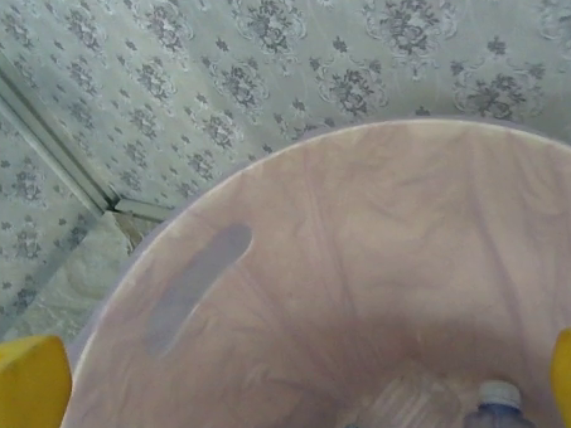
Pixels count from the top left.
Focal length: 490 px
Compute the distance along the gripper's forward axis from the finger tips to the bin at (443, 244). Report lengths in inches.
About 7.9in along the axis.
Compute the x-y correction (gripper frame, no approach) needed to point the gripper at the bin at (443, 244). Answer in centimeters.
The in-plane displacement from the gripper axis to the bin at (443, 244) amounts to 9.0cm right and 10.9cm down.
